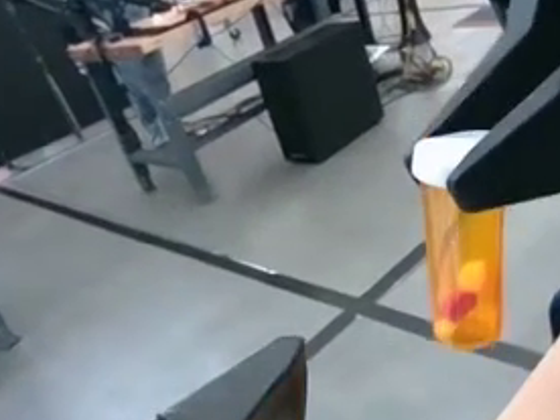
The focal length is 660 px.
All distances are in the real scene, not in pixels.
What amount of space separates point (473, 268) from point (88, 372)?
7.917 ft

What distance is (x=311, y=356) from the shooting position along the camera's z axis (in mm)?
2062

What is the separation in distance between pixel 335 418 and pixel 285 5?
2.718 m

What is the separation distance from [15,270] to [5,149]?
1.389m

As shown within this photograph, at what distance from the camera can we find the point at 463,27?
456.2 cm

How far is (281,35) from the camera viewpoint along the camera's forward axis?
13.601 feet

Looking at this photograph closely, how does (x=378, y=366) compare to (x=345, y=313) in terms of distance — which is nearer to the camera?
(x=378, y=366)

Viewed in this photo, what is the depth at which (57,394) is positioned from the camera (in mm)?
2355

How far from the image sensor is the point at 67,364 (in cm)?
251.3

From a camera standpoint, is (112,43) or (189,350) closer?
(189,350)

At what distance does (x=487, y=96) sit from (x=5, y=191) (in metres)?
4.839

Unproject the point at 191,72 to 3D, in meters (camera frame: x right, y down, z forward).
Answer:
(-0.462, -0.754, 3.834)

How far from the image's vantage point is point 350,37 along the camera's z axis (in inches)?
133.26

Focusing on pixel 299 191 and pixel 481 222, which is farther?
pixel 299 191

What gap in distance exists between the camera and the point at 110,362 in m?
2.429

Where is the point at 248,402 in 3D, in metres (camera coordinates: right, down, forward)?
(-0.004, 0.023, 0.080)

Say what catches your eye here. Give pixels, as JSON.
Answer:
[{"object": "small orange bottle", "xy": [463, 262]}]

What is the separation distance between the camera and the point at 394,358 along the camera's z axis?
1.908 m
